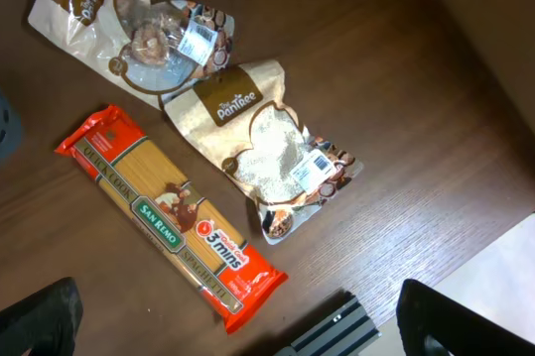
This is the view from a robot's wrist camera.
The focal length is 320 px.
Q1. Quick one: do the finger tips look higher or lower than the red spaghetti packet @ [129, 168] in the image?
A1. lower

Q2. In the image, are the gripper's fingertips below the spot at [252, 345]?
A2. no

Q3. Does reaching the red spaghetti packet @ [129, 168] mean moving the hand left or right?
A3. left

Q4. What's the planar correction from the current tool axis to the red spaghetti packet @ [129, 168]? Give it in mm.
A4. left: 135 mm / down: 79 mm

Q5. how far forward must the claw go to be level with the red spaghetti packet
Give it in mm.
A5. 283 mm

